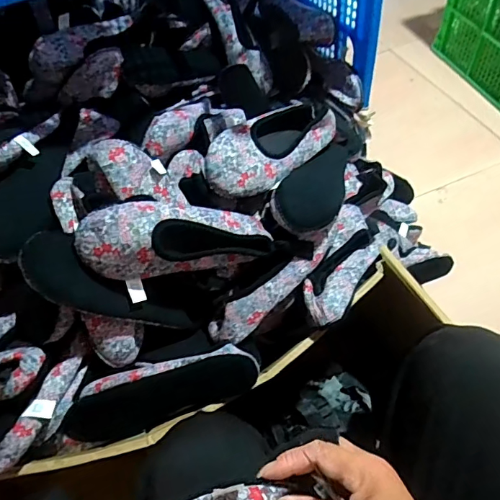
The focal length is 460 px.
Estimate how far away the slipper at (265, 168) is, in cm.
70.8
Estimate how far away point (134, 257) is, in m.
0.56
